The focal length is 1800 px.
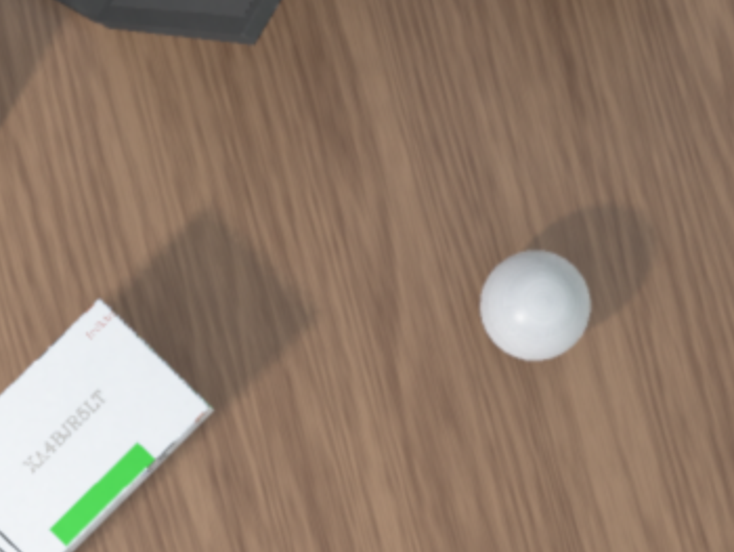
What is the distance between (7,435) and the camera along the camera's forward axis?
861 mm

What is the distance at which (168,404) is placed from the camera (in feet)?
2.844

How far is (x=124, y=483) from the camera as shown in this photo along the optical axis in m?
0.862

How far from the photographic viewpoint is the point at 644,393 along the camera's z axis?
0.957 meters

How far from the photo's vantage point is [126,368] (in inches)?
34.15

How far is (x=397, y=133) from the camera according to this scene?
0.963 meters

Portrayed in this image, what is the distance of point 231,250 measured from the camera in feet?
3.123

